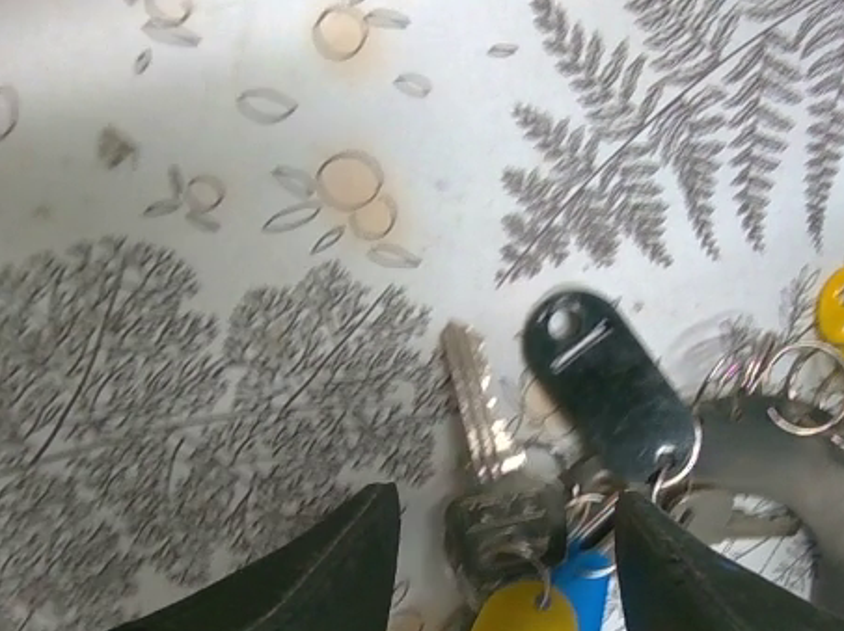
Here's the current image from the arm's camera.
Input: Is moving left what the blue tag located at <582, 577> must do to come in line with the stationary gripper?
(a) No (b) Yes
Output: b
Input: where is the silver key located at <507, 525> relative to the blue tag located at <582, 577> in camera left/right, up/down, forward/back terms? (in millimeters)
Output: 16 mm to the left, 13 mm up, 12 mm back
